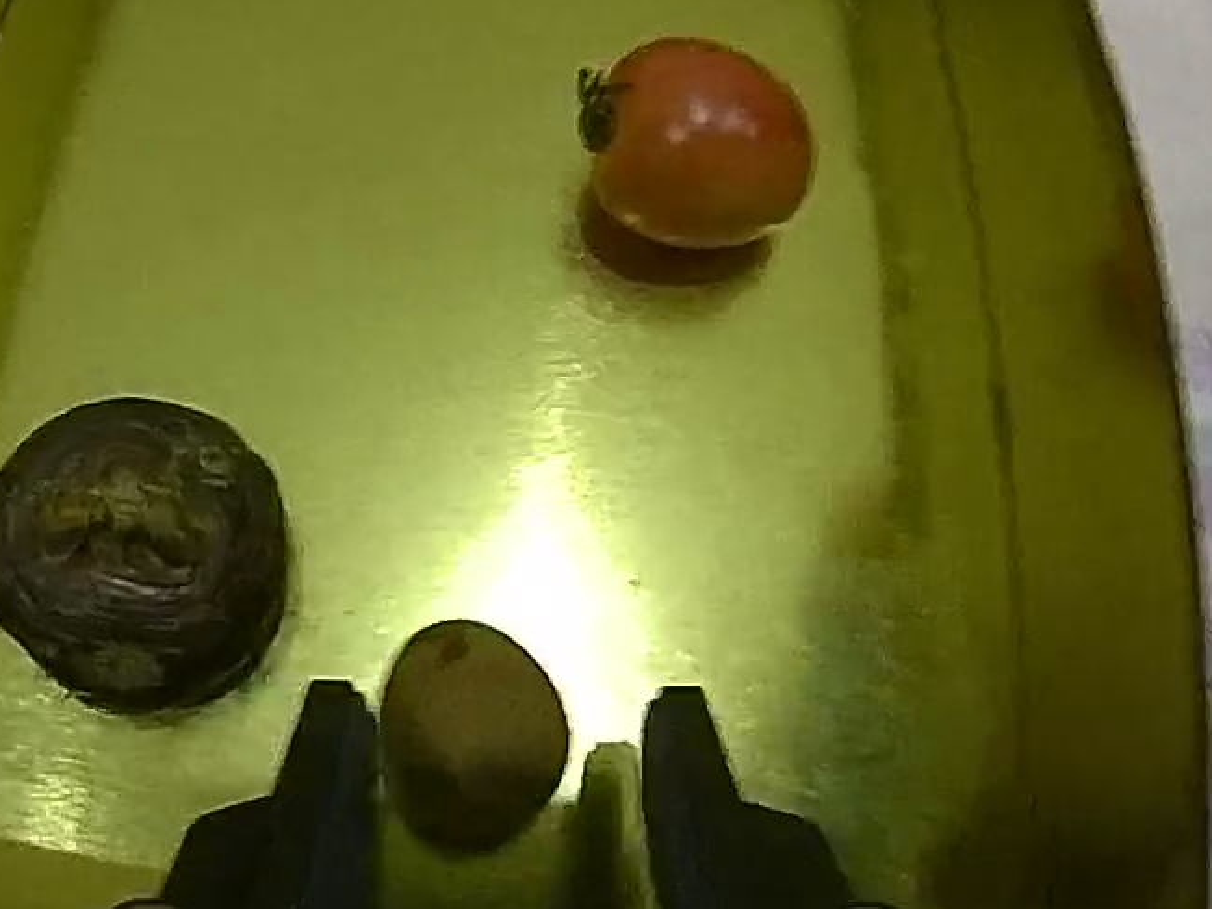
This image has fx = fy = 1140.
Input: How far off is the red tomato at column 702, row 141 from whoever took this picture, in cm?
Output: roughly 15.4 cm
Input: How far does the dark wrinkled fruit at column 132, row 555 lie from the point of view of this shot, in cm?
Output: roughly 12.8 cm
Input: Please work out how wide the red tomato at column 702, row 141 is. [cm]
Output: roughly 3.3 cm
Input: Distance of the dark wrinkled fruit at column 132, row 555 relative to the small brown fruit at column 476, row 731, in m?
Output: roughly 0.044 m
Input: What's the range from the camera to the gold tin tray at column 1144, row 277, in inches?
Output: roughly 5.0 in
